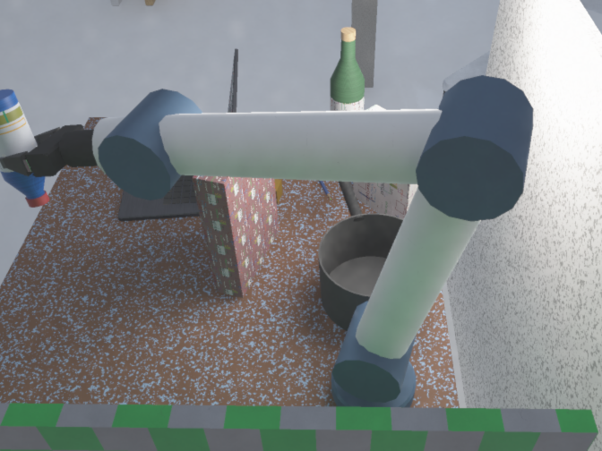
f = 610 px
Query: How far is the bottle at <8, 139> located from the box at <236, 227>?
Result: 36.1 centimeters
Query: Compare the depth of the bottle at <8, 139> and the box at <236, 227>; which is closer to the camera?
Result: the bottle
Query: Please report the distance between the lens and pixel <291, 313>.
Result: 111.4 centimeters
Query: Camera-to-pixel <317, 311> range?
Result: 111.4 centimeters
Query: How much distance separates the camera from pixel <177, 265>?
Result: 121.1 centimeters
Query: i need the depth for pixel <245, 255>
Result: 110.7 centimeters
Query: What is the depth value of pixel <286, 223>?
Result: 128.5 centimeters
